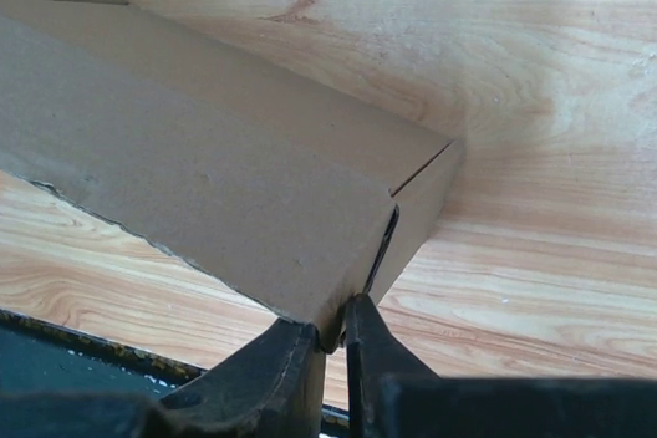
### Please estimate the fingertips' distance from the box at (146, 149).
About 6.6 cm

